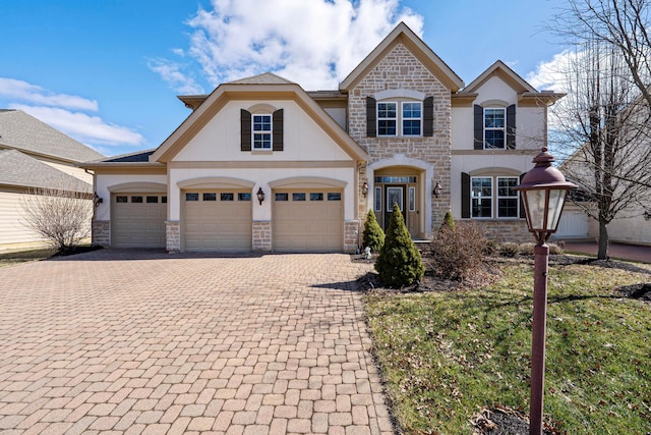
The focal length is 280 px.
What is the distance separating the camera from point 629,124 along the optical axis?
5.99 meters

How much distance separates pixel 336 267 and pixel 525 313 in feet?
17.0

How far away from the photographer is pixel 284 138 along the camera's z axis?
1183 centimetres

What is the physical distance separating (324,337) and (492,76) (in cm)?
1491

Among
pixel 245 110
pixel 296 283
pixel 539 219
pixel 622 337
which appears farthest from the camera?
pixel 245 110

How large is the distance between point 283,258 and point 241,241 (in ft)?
8.26

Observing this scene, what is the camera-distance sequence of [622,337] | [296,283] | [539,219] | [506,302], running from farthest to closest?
[296,283] > [506,302] > [622,337] > [539,219]

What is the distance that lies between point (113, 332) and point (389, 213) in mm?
11339

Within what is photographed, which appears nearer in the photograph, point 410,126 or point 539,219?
point 539,219

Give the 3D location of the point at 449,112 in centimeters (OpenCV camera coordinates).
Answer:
(570, -484, 1286)

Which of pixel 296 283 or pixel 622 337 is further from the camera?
pixel 296 283

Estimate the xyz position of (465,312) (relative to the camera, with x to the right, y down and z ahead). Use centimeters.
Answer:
(255, 173, 509)

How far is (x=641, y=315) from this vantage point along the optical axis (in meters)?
4.94

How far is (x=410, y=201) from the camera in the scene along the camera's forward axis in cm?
1359

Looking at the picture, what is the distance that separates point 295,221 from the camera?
12.0 m

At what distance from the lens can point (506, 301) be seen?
559 cm

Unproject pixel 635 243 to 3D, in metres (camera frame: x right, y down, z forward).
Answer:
(16.34, 1.40, 14.70)

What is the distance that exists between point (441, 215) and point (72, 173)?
94.0 ft

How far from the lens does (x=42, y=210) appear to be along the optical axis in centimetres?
1190

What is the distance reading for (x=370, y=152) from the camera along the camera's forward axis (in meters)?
12.9

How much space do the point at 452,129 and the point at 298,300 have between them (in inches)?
461

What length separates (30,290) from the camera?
6723 millimetres

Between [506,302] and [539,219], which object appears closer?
[539,219]
